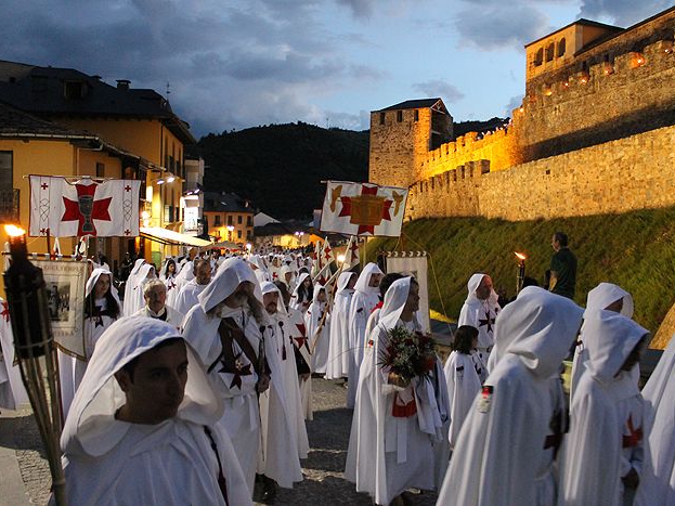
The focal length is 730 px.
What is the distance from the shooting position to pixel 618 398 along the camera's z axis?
389 cm

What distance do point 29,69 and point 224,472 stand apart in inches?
2077

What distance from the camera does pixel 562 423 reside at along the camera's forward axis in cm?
373

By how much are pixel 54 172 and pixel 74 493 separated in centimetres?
2470

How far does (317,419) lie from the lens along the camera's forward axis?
9899 millimetres

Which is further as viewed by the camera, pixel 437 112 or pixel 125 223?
pixel 437 112

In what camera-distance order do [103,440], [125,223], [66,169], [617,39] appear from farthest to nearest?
1. [617,39]
2. [66,169]
3. [125,223]
4. [103,440]

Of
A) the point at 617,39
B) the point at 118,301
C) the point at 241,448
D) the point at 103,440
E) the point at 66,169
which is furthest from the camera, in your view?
the point at 617,39

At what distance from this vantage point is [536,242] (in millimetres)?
24943

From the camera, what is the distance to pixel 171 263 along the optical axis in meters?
20.2

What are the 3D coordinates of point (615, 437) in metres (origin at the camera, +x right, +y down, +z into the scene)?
(1.46, 0.97, 3.80)

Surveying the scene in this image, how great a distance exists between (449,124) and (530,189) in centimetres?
4016

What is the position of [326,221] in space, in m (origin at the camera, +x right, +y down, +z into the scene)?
(-0.17, -0.50, 11.46)

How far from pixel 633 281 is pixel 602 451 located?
1457cm

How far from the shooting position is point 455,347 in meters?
7.33

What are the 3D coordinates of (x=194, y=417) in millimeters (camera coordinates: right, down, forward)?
(-533, 614, 2707)

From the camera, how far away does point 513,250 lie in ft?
84.3

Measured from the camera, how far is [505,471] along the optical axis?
3.54 m

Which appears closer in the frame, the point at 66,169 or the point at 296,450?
the point at 296,450

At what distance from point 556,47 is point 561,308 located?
53.6 m

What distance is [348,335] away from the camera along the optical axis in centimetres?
1198

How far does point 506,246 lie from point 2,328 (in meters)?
20.2

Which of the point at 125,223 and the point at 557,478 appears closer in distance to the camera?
the point at 557,478
